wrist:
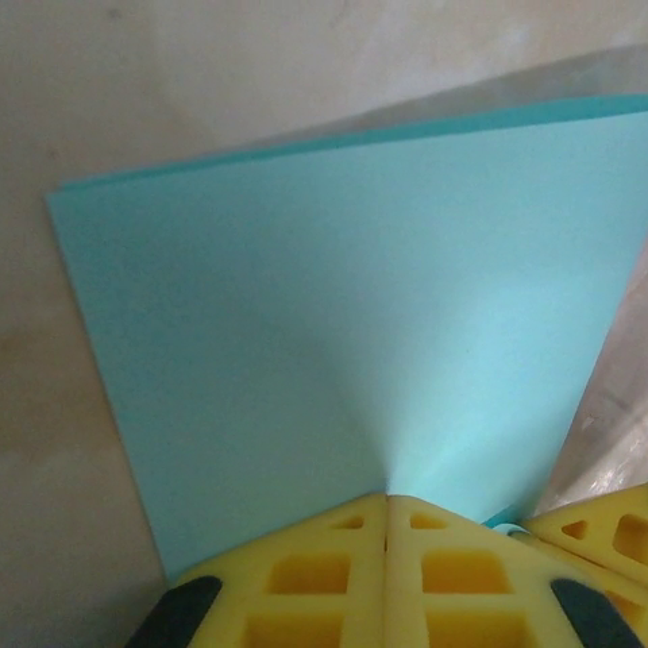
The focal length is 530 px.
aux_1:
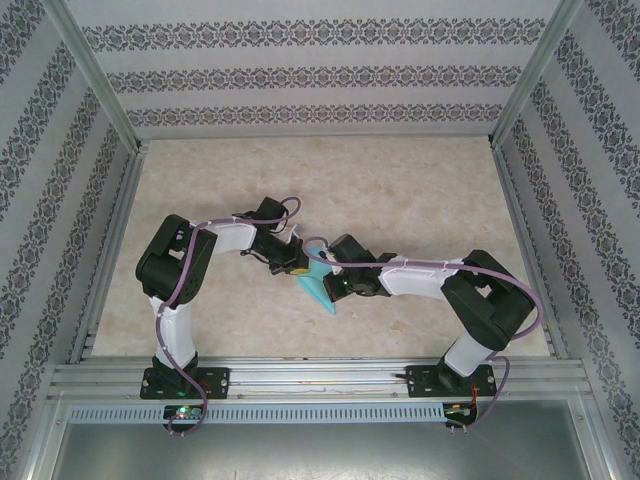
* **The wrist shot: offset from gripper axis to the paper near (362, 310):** left: 0cm, then up: 5cm
